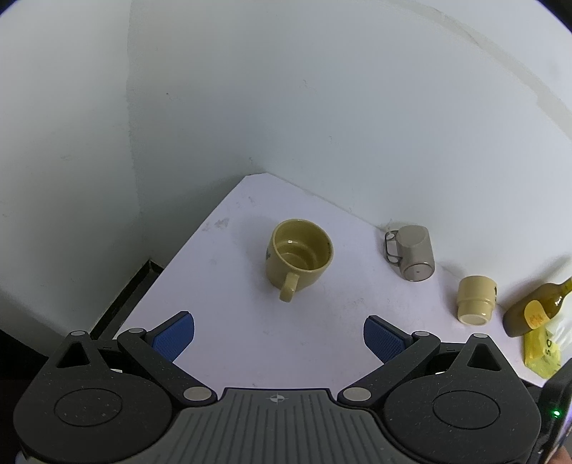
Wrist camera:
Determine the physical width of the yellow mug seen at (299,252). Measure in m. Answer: 0.102 m, roughly.
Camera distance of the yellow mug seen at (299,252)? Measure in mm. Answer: 407 mm from the camera.
